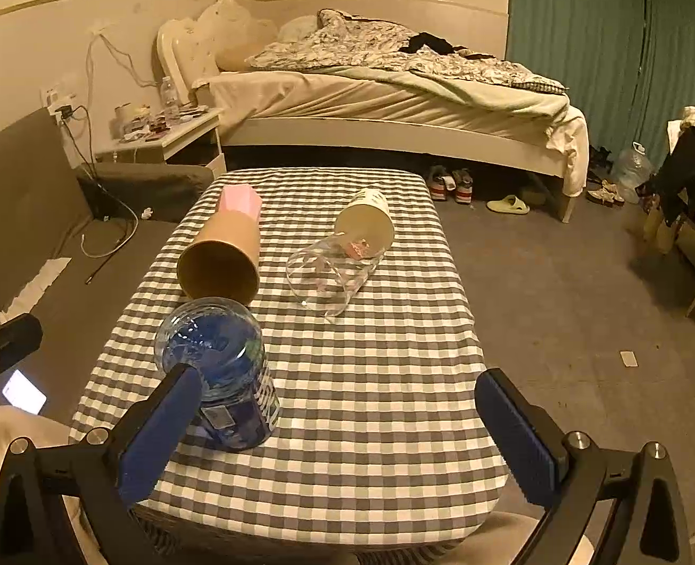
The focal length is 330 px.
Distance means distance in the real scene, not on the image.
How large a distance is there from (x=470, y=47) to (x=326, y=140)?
1900 millimetres

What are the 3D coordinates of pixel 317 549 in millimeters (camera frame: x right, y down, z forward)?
(-20, 195, 179)

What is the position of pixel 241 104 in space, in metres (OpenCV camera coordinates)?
(-0.500, -0.846, 1.336)

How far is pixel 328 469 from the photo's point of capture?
220 millimetres

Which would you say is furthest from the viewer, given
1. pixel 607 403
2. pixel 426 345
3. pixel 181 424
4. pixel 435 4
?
pixel 435 4

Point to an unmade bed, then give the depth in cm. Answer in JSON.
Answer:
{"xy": [394, 86], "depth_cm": 122.0}

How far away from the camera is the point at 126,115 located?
972mm

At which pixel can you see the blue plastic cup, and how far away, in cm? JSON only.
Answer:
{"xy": [218, 374], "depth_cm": 17.5}

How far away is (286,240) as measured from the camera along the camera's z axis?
0.431m

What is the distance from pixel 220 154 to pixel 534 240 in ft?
5.052

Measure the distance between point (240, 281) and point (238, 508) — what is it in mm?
232

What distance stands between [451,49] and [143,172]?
1905 millimetres

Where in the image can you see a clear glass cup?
[330,272]

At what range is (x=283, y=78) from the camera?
127.0 centimetres

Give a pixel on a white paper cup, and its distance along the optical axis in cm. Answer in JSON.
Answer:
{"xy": [367, 224], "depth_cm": 37.8}

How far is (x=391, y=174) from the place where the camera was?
58.4 centimetres

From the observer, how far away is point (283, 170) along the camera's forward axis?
591 millimetres

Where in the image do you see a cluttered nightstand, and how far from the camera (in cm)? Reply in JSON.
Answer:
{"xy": [166, 138], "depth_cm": 96.5}

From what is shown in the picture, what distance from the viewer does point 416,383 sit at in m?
0.277

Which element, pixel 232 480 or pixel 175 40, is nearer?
pixel 232 480

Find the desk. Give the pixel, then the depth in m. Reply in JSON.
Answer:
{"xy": [394, 427], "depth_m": 0.246}

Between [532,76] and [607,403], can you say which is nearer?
[607,403]

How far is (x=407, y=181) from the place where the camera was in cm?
56.5
